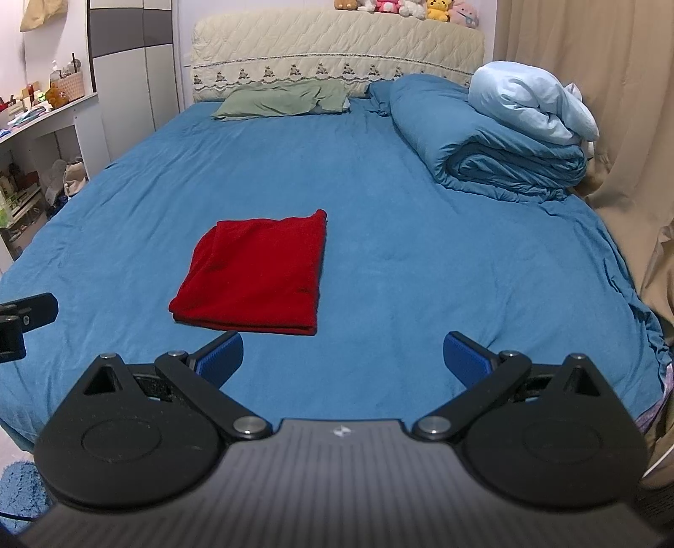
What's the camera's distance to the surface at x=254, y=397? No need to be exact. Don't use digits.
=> Three hundred forty-seven millimetres
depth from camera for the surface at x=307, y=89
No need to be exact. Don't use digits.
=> One thousand three hundred seventy-two millimetres
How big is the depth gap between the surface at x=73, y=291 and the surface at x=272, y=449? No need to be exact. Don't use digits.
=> Four hundred two millimetres
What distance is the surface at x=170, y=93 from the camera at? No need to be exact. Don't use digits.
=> One thousand five hundred sixty millimetres
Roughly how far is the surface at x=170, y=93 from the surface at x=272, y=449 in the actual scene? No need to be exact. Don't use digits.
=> Two thousand one hundred sixty-three millimetres
